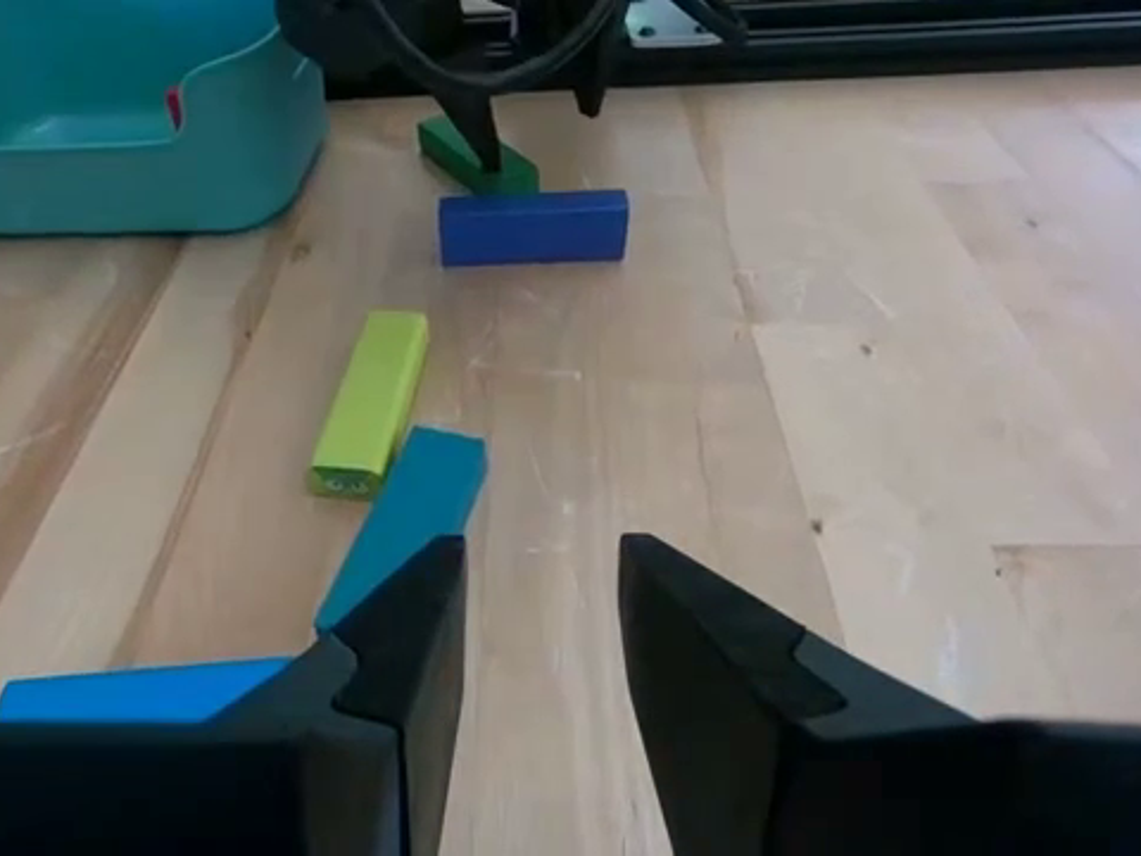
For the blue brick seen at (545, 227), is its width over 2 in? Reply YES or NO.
NO
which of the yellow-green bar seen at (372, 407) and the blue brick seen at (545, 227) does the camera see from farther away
The blue brick
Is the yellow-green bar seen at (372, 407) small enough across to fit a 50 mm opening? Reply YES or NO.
YES
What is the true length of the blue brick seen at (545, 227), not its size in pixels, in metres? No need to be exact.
About 0.07 m
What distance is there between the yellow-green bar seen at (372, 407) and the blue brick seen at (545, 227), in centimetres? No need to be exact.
About 11 cm
